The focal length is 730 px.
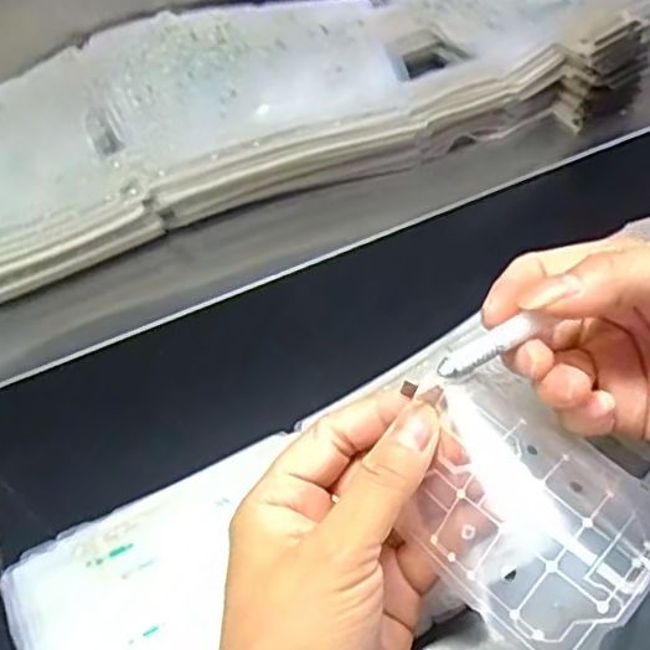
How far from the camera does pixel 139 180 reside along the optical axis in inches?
15.56

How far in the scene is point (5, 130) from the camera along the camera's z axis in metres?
0.428

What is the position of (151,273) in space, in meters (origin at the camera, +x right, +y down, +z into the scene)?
(-0.094, -0.026, 0.428)

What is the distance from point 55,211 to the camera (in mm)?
393

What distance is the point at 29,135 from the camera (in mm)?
423

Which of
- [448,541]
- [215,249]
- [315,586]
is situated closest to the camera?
[315,586]

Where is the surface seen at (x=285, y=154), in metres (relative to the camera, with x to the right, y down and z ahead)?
(-0.019, -0.087, 0.408)

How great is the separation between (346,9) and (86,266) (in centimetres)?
21.7

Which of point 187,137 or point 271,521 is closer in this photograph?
point 271,521

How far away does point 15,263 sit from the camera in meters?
0.389

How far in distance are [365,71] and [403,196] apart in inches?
2.75

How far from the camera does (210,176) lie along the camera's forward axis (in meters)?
0.402

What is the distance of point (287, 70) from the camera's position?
43.9 centimetres

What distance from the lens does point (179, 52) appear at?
44.3 cm

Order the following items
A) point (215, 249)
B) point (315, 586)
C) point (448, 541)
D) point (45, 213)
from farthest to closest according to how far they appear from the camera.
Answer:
point (215, 249) > point (45, 213) > point (448, 541) > point (315, 586)

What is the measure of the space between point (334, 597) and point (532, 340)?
0.348 ft

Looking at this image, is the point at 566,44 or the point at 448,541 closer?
the point at 448,541

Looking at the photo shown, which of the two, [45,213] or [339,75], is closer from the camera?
[45,213]

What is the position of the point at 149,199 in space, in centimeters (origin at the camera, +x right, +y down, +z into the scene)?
(-8.7, -6.1, 39.6)

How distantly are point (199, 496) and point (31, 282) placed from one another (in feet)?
0.515

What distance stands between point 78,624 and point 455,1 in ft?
1.300

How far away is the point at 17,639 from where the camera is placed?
285 mm

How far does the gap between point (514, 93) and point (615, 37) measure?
0.212 ft
